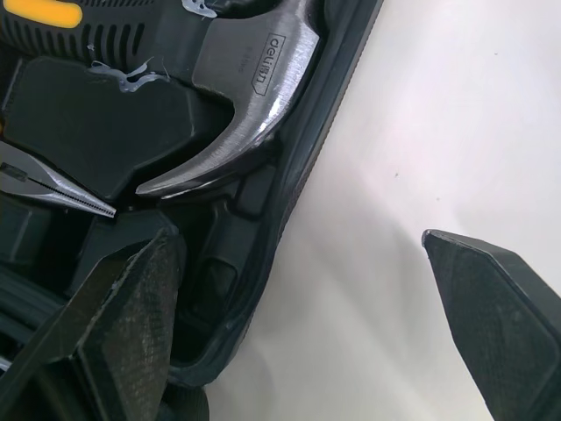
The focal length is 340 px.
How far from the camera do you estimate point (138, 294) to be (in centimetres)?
6.7

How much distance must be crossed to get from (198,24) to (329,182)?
6.5 cm

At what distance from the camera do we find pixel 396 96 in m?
0.12

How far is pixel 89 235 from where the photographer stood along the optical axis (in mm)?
116

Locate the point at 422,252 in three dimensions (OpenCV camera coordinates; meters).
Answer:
(0.046, 0.013, 0.111)

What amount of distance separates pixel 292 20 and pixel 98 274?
0.08 metres

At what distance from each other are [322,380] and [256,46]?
0.347 feet

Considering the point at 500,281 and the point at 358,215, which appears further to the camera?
the point at 358,215

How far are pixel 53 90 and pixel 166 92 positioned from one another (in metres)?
0.04

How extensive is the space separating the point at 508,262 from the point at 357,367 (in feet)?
0.20

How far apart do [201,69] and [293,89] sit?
0.099 feet

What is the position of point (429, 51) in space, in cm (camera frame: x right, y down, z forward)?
(5.1, -5.4, 11.5)

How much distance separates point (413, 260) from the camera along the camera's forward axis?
111 millimetres

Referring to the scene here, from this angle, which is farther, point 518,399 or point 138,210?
point 138,210

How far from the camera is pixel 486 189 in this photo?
0.11 m

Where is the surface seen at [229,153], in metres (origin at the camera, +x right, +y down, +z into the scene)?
(-0.014, -0.017, 0.099)

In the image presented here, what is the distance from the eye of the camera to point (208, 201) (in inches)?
4.22

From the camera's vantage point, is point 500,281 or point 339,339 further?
point 339,339

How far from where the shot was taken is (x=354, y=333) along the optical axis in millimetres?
112

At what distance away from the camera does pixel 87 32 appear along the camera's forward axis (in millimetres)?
119

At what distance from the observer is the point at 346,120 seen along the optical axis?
11.7cm
